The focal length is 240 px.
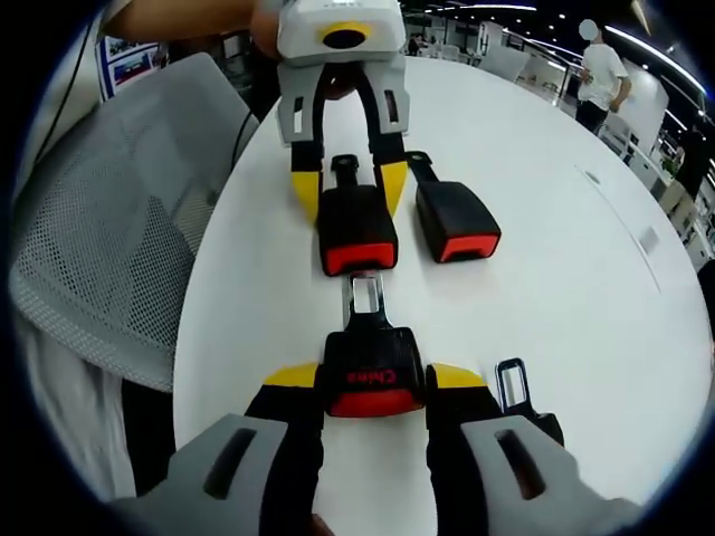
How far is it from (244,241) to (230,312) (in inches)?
2.58

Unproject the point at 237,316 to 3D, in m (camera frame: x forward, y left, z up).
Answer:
(0.144, 0.087, -0.034)

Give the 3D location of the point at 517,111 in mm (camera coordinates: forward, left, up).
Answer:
(450, -428, 434)

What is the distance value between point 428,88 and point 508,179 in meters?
0.45

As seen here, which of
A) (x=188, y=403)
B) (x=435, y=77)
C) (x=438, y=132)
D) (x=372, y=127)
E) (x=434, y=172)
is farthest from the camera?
(x=435, y=77)

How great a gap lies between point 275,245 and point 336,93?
0.463ft

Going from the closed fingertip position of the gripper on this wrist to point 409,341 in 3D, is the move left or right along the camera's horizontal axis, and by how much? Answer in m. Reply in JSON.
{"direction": "right", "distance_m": 0.020}

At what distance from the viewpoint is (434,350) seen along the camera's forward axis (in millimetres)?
134

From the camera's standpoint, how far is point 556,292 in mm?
155

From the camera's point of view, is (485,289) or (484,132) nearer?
(485,289)

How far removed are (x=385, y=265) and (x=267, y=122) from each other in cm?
36.4

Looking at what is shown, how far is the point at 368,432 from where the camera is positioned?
0.11 meters

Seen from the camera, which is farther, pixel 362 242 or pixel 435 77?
pixel 435 77

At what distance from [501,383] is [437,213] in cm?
12.3

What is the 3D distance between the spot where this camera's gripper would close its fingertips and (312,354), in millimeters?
37

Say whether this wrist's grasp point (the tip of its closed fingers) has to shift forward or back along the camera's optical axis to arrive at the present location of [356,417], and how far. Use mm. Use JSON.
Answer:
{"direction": "back", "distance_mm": 27}

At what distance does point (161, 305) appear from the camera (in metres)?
0.14

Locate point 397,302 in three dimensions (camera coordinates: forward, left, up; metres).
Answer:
(0.153, -0.021, -0.023)

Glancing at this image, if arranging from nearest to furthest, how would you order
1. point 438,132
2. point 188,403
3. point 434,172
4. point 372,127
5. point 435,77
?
point 188,403, point 372,127, point 434,172, point 438,132, point 435,77

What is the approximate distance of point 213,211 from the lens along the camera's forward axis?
0.21 meters

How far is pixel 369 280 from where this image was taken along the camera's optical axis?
0.515 ft

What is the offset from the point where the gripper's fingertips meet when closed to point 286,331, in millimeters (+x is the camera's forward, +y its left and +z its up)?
(15, 53, 21)

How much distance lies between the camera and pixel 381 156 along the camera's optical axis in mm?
162

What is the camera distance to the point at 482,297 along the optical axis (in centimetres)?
15.4

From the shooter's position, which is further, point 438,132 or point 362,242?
point 438,132

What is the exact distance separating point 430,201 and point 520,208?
13.0 centimetres

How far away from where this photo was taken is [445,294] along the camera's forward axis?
0.16 meters
